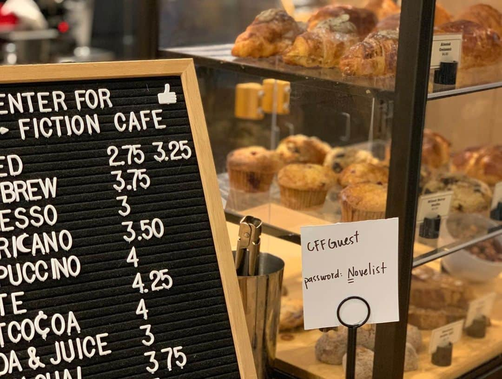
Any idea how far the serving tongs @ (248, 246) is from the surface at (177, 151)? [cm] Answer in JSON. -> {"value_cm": 16}
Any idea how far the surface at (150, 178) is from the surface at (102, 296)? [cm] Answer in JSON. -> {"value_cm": 14}
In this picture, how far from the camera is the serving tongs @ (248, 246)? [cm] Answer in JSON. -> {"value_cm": 131}
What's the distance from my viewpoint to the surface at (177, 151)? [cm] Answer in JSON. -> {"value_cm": 122}
